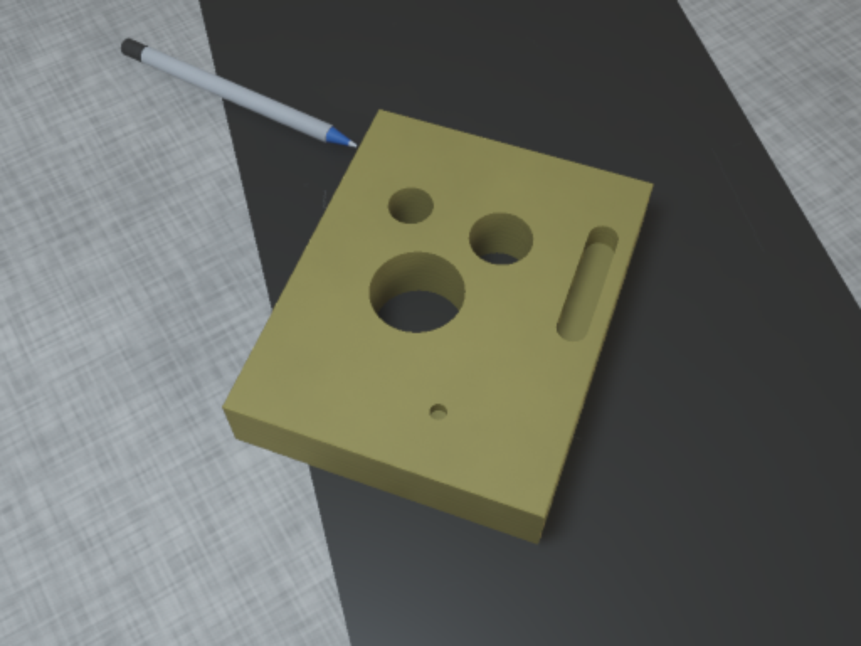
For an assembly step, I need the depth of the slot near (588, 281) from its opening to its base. 1.2 centimetres.
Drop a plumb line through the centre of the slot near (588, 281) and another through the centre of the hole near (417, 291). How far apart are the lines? 6.5 centimetres.
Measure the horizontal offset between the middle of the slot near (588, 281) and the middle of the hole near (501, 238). 3.8 centimetres.
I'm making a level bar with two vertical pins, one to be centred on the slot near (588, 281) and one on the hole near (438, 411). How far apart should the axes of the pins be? 7.9 centimetres.
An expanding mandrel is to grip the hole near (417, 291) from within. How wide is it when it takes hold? 3.7 centimetres.
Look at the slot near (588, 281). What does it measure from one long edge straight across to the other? 1.2 centimetres.
